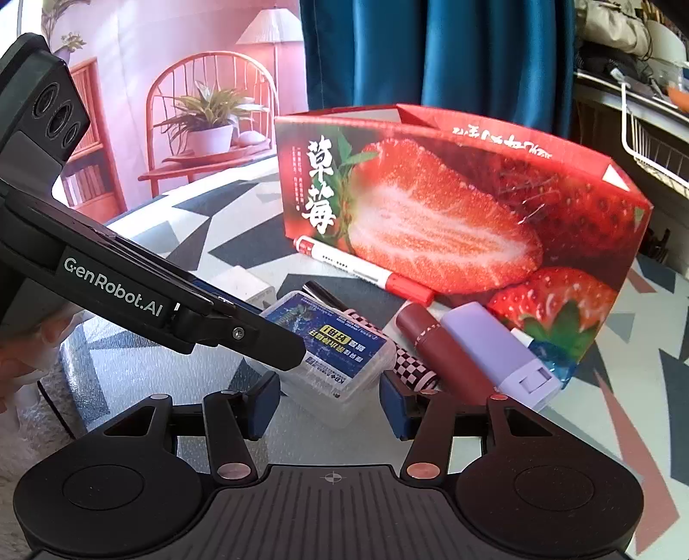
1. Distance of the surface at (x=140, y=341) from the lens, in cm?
21.7 cm.
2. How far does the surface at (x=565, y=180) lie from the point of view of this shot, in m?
0.132 m.
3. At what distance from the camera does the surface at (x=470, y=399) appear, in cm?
15.2 cm.
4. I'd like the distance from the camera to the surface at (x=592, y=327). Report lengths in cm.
15.6 cm.
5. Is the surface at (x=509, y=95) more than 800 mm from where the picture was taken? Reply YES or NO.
NO.
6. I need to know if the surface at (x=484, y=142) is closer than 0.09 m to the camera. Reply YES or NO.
NO.
